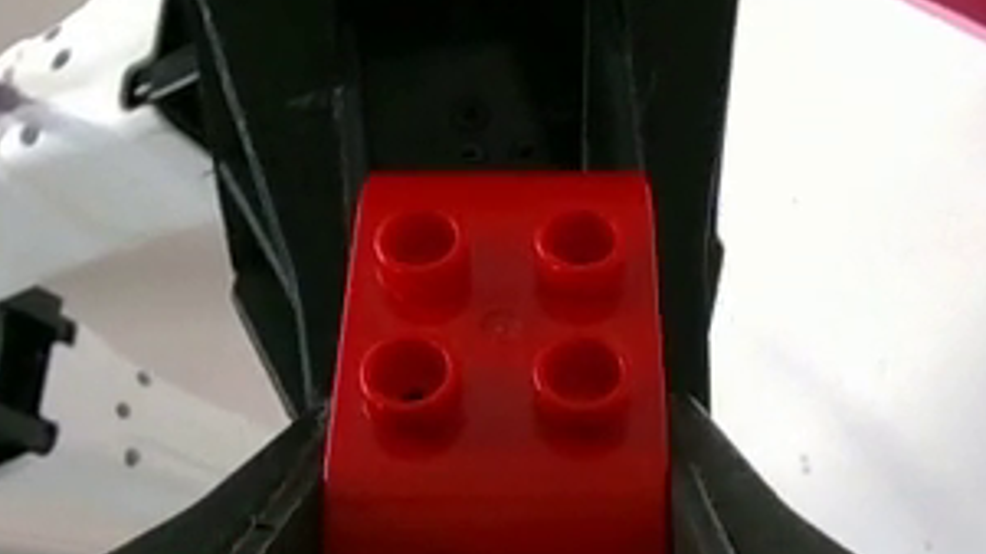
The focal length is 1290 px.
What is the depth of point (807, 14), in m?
0.662
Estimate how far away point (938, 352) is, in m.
0.519
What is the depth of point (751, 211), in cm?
65.9
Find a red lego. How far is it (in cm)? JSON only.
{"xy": [496, 460], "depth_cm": 11.5}
